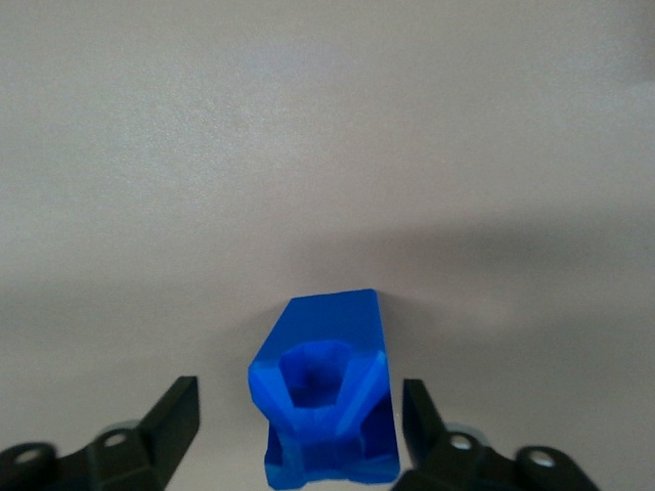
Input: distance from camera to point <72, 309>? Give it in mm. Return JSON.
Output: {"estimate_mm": 214}
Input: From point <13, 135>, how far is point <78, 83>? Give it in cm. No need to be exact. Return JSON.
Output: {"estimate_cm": 5}
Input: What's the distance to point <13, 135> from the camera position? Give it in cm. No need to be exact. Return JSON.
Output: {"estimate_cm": 20}
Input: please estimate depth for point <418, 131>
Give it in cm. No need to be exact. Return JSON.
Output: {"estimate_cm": 19}
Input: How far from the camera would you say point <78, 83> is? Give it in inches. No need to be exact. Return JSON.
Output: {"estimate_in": 8}
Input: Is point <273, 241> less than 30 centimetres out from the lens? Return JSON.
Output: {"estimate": true}
